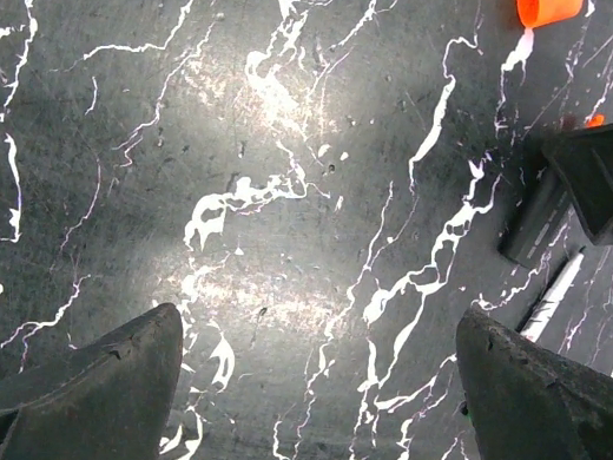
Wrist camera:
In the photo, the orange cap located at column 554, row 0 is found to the right of the gripper.
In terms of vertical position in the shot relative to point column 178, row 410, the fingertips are further up.
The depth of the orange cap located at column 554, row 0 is 26 centimeters.
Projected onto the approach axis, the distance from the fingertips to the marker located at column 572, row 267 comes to 12 centimeters.
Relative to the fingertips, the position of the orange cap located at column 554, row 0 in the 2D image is higher.
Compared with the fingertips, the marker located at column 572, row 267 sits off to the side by 16 centimeters right.
